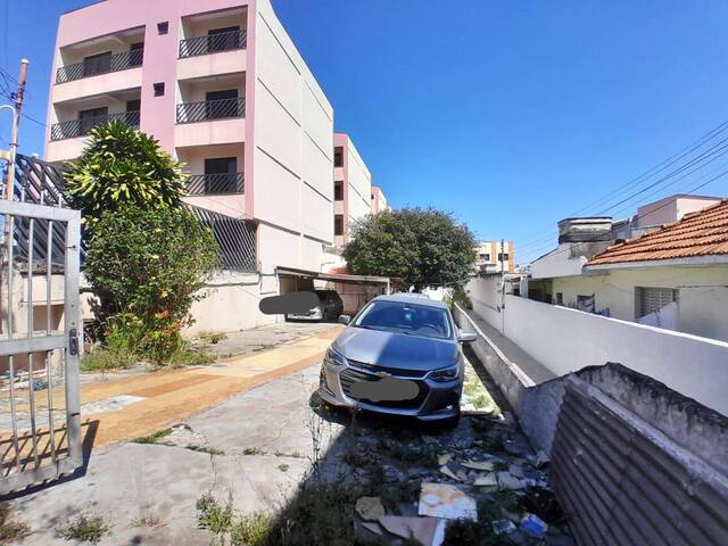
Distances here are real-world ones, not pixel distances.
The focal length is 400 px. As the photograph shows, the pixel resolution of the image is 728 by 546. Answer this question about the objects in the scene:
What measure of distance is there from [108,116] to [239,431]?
22549 mm

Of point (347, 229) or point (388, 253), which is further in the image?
point (347, 229)

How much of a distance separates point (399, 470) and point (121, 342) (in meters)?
6.49

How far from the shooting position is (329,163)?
2925cm

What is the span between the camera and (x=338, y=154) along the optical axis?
116ft

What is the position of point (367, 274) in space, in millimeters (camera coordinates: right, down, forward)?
(237, 102, 23969)

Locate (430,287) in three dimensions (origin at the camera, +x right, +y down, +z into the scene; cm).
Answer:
(417, 89, 2527)

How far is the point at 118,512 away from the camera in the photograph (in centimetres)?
275

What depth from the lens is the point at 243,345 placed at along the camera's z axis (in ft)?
37.6

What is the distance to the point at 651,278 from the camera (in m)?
6.86

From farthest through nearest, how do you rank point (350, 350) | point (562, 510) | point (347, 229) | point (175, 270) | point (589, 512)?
1. point (347, 229)
2. point (175, 270)
3. point (350, 350)
4. point (562, 510)
5. point (589, 512)

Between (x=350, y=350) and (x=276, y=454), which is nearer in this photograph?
(x=276, y=454)

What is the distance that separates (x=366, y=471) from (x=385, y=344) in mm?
1628

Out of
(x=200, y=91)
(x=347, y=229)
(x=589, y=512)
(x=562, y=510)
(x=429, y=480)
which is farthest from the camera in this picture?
(x=347, y=229)

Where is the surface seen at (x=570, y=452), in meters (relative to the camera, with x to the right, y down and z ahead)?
(1.55, 1.34, 3.02)

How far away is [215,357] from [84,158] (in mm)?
5228

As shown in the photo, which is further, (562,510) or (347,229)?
(347,229)

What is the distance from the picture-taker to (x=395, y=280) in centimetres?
2303

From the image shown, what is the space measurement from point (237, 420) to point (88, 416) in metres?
1.72

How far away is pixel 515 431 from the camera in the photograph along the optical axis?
5.00 m

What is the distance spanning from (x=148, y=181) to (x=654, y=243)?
33.2 feet

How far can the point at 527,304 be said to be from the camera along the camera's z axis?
402 inches

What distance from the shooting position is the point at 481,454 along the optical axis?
419 centimetres
